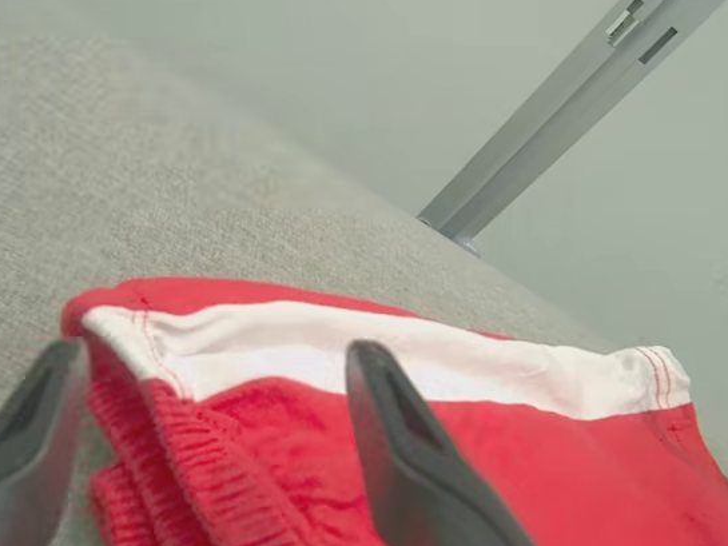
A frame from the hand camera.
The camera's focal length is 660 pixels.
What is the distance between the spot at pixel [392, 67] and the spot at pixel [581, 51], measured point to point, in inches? Approximately 6.2 inches.
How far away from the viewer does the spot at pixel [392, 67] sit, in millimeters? Approximately 604 millimeters.
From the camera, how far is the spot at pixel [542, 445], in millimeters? Approximately 259 millimeters.
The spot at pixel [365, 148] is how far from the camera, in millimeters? Approximately 644 millimeters.
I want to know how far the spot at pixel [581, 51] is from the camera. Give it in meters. Approximately 0.621 meters.
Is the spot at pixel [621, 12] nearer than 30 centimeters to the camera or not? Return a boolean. False
